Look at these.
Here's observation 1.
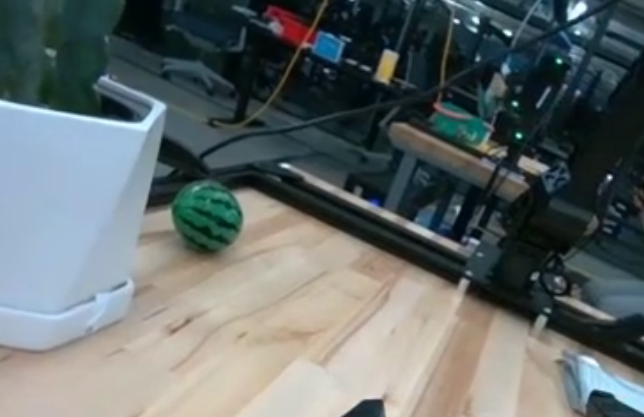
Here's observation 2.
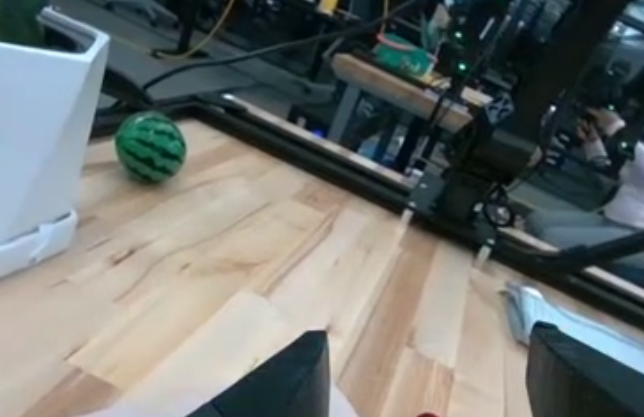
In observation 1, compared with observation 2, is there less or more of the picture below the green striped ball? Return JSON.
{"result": "less"}
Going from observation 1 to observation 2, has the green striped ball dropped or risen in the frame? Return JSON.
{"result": "risen"}
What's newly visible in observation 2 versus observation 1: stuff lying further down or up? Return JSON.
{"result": "down"}
